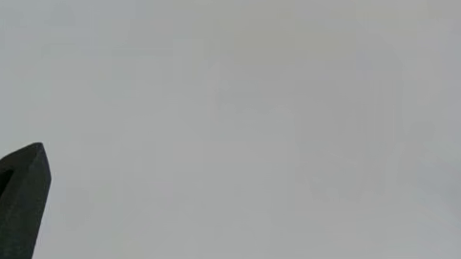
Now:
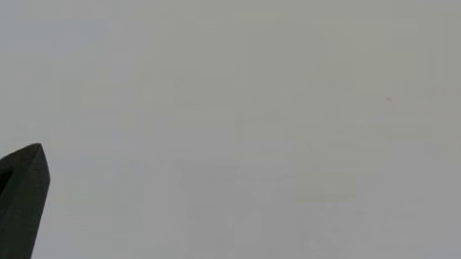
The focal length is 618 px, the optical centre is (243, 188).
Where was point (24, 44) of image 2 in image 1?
out of view
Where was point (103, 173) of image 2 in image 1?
[147, 53]
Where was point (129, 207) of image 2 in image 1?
[173, 88]
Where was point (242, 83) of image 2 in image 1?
out of view
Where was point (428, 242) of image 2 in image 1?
[458, 120]
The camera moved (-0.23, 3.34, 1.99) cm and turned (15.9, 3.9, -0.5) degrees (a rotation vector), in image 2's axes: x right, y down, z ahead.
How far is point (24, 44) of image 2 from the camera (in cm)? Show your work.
Match in image 1: out of view, so can't triangulate
Estimated depth ≈ 48.1 cm
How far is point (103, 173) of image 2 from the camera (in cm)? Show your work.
Match in image 1: (147, 53)
Lens distortion: small
Without the rotation = (147, 53) rotated by (-15.9, -3.9, 0.5) degrees = (106, 225)
Parallax in y = 225 − 173 = 52 px
Pixels from centre = 225 − 188 = 37 px
Depth = (focal length × move down − pixels from centre × move ahead) / parallax = (618 × 3.34 − 37 × 1.99) / 52 = (2064.12 − 73.63) / 52 = 1990.49 / 52 = 38.3 cm
